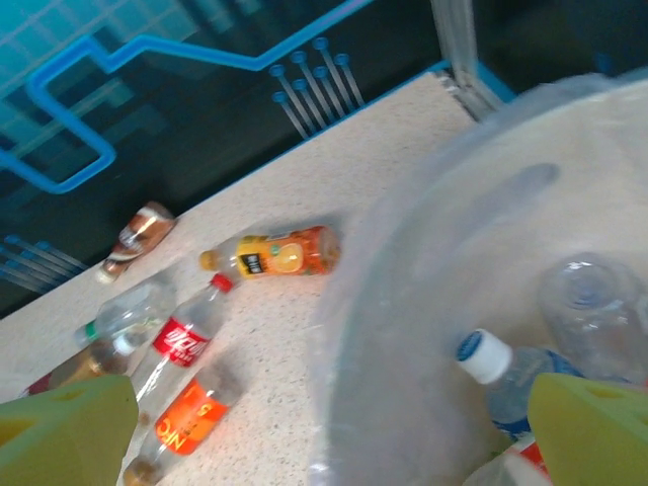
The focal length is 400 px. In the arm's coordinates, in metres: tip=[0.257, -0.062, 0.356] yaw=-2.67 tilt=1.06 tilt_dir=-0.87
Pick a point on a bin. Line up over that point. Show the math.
Bin: pixel (476, 203)
Where the gripper would land: (477, 465)
Error right in the image ≈ 0.045 m
Error up in the image ≈ 0.102 m
Image right, in the arm's axes = (cos(yaw), sin(yaw)) = (cos(-2.67), sin(-2.67)) = (-0.891, -0.454)
Image up, in the arm's axes = (-sin(yaw), cos(yaw)) = (0.454, -0.891)
Move = error right · image right + error up · image up = 0.045 · (-0.891, -0.454) + 0.102 · (0.454, -0.891) = (0.006, -0.111) m
Target = tip + move = (0.257, -0.062) + (0.006, -0.111) = (0.263, -0.173) m
Length of the move = √(0.006² + (-0.111)²) = 0.111 m
Lined up to begin with (within 0.02 m)? 0.111 ≥ 0.02, so no
